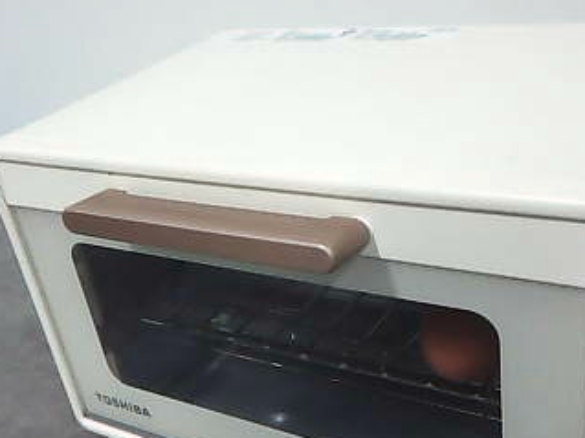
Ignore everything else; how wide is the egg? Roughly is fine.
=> around 1 inch
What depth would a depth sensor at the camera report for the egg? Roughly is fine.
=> around 12 inches
